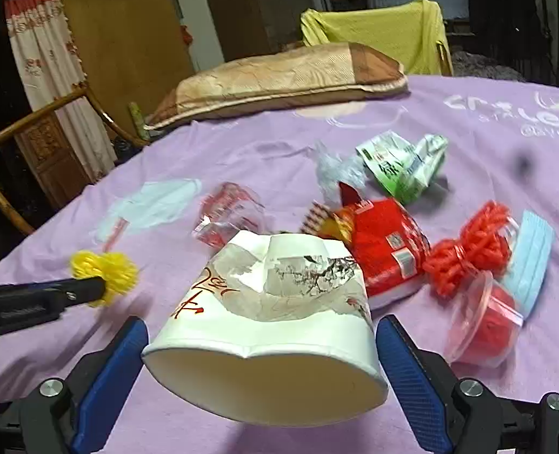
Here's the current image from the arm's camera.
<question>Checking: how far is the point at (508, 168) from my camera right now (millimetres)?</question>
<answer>It's about 314 millimetres away.</answer>
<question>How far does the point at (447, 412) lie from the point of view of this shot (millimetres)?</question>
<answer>Around 65 millimetres.</answer>
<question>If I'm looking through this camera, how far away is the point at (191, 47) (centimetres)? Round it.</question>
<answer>Looks like 242 centimetres.</answer>
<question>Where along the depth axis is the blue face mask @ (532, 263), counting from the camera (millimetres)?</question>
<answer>That's 172 millimetres.</answer>
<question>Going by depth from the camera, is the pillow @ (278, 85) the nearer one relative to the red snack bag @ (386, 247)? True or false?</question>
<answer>false</answer>
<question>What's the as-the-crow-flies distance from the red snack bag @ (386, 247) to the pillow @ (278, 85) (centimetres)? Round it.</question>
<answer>About 55 centimetres apart.</answer>
